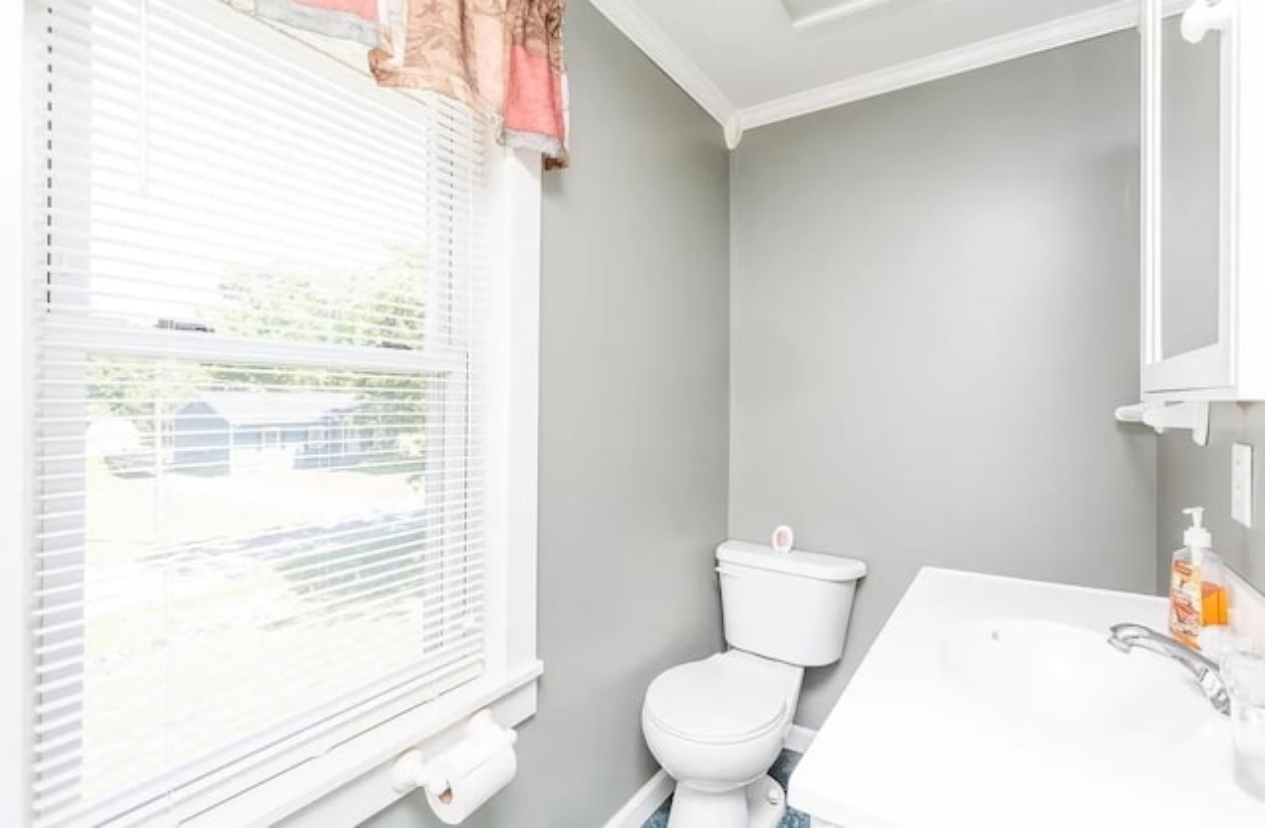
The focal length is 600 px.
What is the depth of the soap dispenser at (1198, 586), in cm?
101.6
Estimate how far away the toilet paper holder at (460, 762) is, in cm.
110.8
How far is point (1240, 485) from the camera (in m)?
0.986
